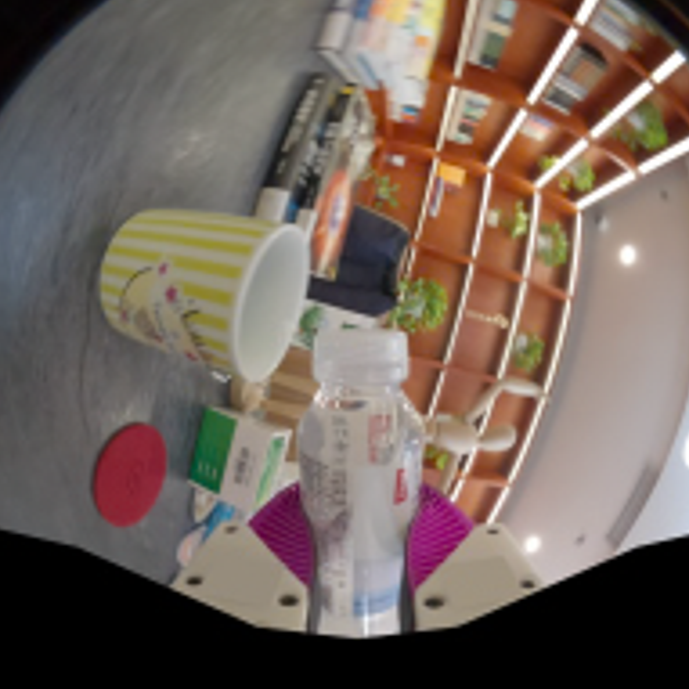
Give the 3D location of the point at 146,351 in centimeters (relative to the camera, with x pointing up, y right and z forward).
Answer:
(-0.4, -13.2, 17.9)

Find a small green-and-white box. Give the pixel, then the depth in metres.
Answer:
(236, 456), 0.261 metres

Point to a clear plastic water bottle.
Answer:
[362,474]

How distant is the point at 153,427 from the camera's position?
0.20 meters

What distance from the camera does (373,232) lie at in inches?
35.42

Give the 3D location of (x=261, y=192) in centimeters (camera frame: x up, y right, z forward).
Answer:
(14.2, -7.9, 26.4)

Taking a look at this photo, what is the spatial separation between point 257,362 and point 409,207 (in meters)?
2.45

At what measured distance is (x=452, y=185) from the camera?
2106mm

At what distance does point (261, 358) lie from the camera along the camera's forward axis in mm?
160

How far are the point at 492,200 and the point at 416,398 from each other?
5.708ft

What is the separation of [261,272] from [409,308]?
6.599 ft

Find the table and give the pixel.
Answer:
[63, 221]

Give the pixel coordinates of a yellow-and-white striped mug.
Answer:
(207, 286)

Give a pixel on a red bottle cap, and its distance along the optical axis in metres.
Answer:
(131, 474), 0.172 metres

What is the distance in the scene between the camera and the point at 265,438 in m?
0.26

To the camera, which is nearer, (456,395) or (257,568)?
(257,568)

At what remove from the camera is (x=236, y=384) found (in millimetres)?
316

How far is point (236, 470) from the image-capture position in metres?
0.26

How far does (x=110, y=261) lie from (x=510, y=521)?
116.52 inches

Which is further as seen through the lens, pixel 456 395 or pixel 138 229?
pixel 456 395

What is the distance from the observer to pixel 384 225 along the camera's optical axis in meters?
0.91

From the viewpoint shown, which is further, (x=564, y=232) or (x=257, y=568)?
(x=564, y=232)
